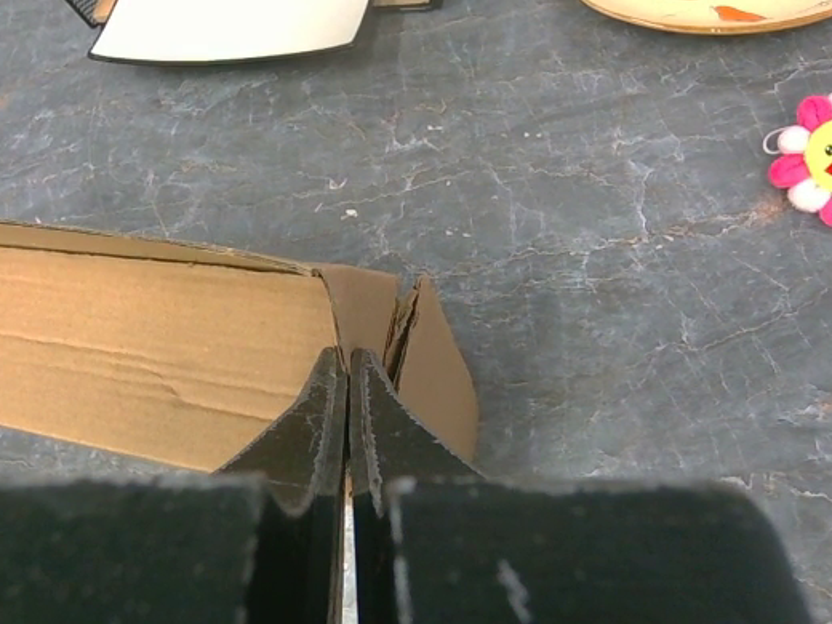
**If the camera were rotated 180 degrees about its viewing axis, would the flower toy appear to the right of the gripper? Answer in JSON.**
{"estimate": "no"}

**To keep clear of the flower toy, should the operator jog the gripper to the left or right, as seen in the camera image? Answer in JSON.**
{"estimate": "left"}

